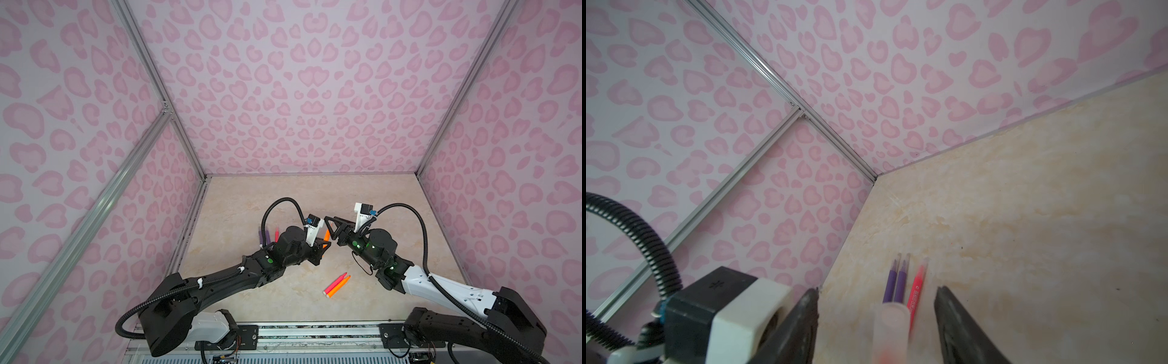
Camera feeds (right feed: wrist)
Side of the pink-red pen at pixel <916, 289> with respect to the end effector: left or right?

Right, as far as I can tell.

how far forward along the gripper's axis is the pink-red pen at pixel <916, 289> relative to the finger tips
Measure in centimeters. Roughly is fine.

Around 19 centimetres forward.

